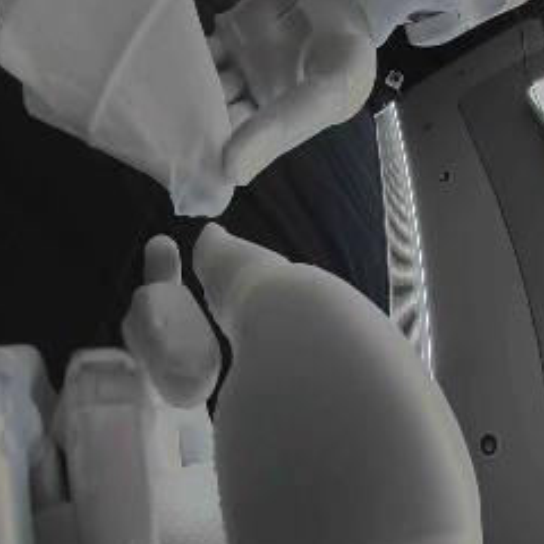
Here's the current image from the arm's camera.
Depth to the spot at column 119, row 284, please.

54.9 cm

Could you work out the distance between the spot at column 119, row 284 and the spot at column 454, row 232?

184.8 cm

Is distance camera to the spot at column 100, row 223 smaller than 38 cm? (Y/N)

N

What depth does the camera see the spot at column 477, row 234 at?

159.0 cm

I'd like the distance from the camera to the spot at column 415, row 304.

166.0 cm

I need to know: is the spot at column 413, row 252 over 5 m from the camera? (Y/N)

N

